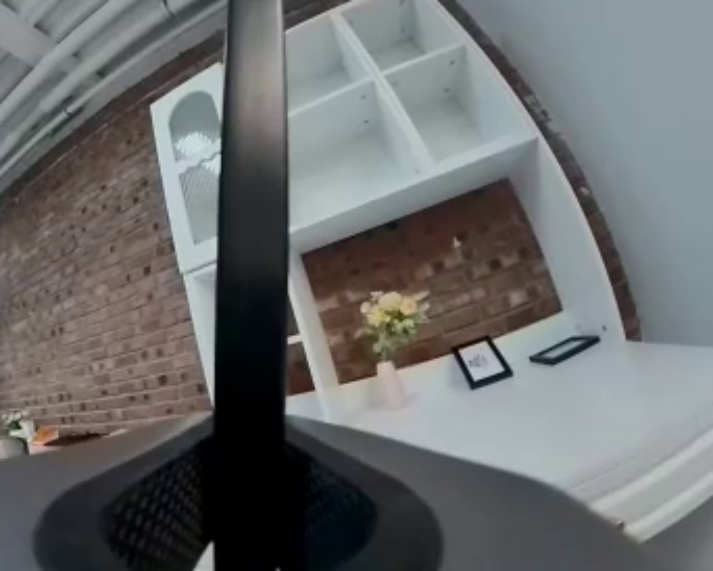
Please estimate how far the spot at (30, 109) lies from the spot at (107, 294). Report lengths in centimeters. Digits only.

132.0

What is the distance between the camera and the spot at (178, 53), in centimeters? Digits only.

118.5

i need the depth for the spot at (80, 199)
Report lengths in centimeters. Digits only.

114.6

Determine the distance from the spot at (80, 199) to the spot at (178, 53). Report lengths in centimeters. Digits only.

94.7

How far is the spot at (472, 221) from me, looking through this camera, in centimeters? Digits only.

102.3

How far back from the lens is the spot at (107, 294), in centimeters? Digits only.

108.6

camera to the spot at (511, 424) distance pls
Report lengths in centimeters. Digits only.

54.9

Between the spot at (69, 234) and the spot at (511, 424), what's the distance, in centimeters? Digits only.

184.9

